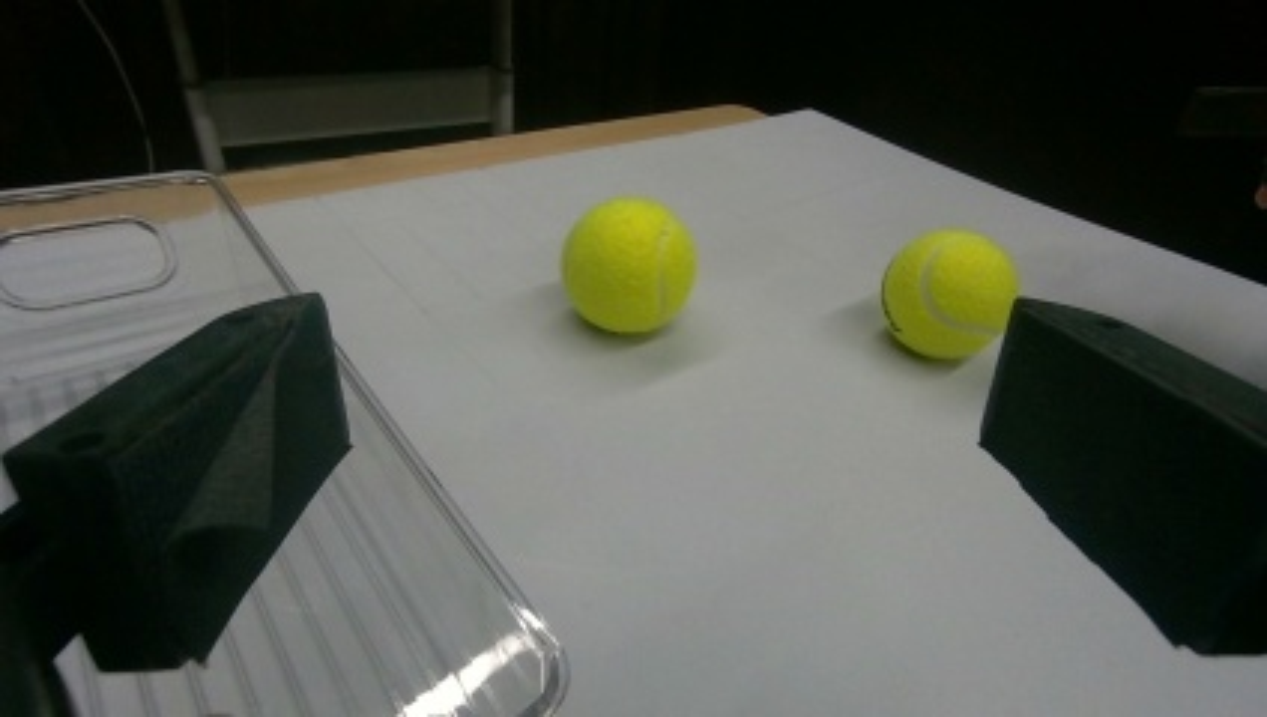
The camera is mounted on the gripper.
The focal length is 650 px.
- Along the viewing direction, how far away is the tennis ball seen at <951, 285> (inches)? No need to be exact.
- 12 inches
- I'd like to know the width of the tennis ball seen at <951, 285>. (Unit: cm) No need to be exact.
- 6 centimetres
